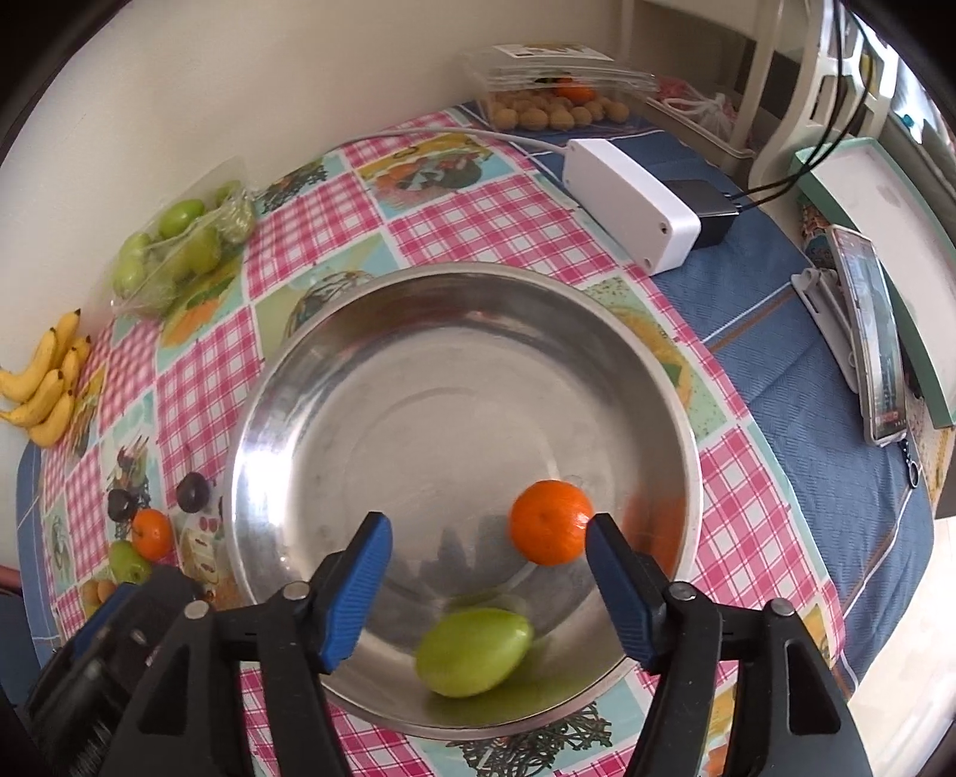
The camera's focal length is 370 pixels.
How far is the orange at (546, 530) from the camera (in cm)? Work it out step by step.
Actual size ~ 3.6 cm
Edges: (538, 563), (559, 480)
Size in pixels = sqrt((559 - 538)**2 + (563 - 480)**2) = 86 px
Distance = focal length * actual size / size in pixels = 370 * 3.6 / 86 = 15.5 cm
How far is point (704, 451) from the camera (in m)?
0.175
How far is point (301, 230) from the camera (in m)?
0.261
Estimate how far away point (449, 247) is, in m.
0.234
